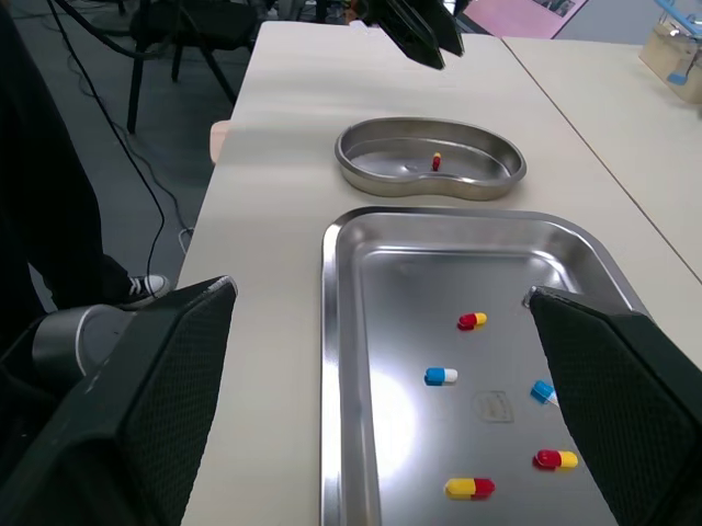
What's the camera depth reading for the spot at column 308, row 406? Approximately 9.2 inches
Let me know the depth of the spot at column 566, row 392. Approximately 3.4 inches
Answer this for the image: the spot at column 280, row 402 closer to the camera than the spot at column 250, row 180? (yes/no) Yes
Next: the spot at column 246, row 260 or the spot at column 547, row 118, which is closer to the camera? The spot at column 246, row 260
